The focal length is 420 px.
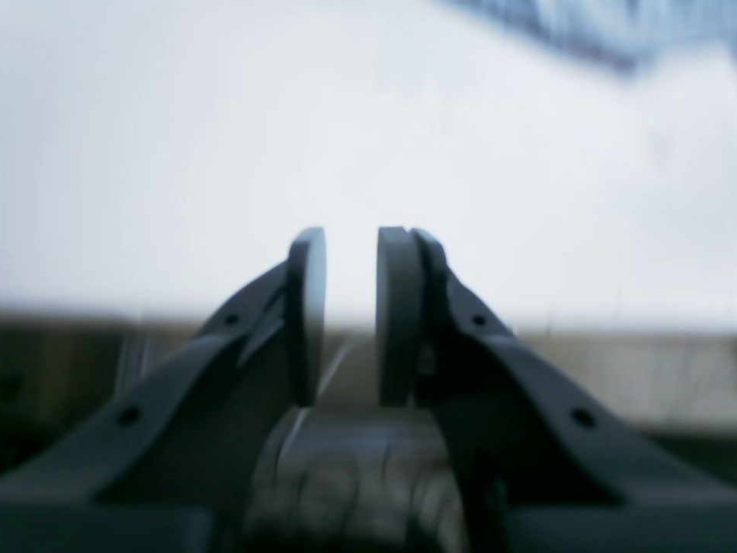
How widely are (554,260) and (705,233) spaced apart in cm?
8.9

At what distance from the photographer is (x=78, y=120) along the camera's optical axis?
0.926 feet

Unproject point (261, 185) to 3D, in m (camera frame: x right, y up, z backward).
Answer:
(-0.067, 0.056, -0.259)

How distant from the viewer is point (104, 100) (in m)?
0.288

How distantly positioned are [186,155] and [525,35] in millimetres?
244

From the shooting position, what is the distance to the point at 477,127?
0.267 m

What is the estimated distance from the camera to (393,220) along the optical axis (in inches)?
9.68

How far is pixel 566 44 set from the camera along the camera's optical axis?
28.7 centimetres

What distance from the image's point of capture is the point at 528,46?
0.943 feet

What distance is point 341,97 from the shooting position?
10.96 inches

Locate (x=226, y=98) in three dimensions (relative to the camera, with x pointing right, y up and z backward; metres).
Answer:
(-0.097, 0.121, -0.283)

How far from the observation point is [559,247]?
23.8 centimetres

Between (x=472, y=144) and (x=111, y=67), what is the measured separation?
0.861ft

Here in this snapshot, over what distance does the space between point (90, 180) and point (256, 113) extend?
116mm

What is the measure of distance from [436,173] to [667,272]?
0.140 metres

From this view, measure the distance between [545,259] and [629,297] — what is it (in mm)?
48

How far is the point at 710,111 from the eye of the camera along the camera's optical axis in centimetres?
26.5

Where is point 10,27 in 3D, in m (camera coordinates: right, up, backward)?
(-0.278, 0.193, -0.315)
